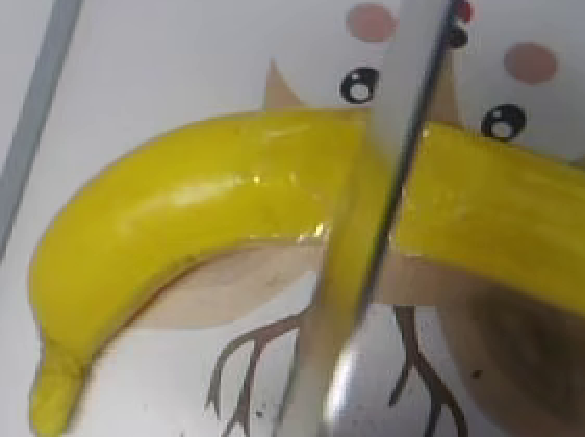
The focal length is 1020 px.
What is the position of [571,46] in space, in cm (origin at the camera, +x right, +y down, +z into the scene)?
(7.4, -4.5, 27.8)

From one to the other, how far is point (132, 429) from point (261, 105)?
0.10m

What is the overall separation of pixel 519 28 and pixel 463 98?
0.078 feet

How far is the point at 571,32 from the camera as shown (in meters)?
0.28

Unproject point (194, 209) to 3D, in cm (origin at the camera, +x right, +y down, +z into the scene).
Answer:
(-2.4, -0.2, 25.0)

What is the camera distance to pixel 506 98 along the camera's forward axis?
0.28 metres

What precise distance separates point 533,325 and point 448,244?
4.1 cm

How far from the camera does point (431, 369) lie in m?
0.27

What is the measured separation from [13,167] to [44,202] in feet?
0.05

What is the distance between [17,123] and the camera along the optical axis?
29.4 centimetres

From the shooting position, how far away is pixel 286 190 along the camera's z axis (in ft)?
0.81

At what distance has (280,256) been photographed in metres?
0.28

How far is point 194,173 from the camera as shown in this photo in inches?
9.85

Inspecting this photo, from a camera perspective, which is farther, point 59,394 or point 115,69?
point 115,69

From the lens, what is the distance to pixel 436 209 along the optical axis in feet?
0.80

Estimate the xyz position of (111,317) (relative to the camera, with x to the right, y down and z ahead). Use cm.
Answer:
(-4.7, 2.6, 26.3)

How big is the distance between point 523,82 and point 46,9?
5.37 inches

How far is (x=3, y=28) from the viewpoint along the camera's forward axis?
0.979ft

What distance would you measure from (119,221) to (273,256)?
4.7 cm

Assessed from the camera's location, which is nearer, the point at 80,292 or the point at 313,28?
the point at 80,292
